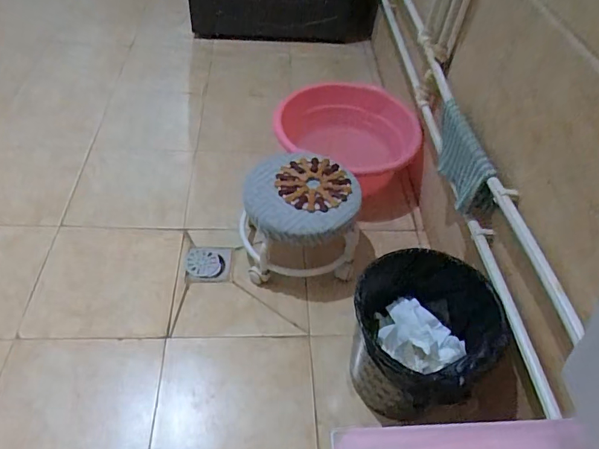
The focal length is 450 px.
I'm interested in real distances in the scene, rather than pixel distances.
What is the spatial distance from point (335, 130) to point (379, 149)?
16.3 cm

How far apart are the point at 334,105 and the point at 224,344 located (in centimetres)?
74.5

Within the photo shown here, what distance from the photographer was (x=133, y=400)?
835 mm

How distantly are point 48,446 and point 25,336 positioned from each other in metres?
0.226

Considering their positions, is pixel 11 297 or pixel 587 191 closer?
pixel 587 191

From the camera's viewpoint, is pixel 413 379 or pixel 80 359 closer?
pixel 413 379

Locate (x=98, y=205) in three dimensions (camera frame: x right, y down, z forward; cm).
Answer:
(-52.1, -4.9, 115.5)

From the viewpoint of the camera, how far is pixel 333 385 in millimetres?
865

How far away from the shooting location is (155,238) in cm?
109.4

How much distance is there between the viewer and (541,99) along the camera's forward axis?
66.8 centimetres

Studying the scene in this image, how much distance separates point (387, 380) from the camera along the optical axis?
71.3 centimetres

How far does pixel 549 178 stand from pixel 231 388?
0.670 meters

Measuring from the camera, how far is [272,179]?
3.142 feet

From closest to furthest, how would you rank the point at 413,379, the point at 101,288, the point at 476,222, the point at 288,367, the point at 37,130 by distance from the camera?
the point at 413,379 → the point at 476,222 → the point at 288,367 → the point at 101,288 → the point at 37,130

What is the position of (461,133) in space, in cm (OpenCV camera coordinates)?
(32.4, -18.3, 89.2)

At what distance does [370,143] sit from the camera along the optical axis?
1393mm

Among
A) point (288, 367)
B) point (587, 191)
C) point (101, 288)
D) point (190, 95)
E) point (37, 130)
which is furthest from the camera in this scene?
point (190, 95)

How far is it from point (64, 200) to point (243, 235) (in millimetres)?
495

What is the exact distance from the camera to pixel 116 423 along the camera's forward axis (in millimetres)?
811

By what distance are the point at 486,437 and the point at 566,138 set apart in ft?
1.368

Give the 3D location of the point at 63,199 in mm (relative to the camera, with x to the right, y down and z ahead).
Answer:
(-603, -64, 1138)

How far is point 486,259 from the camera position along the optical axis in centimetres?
80.4
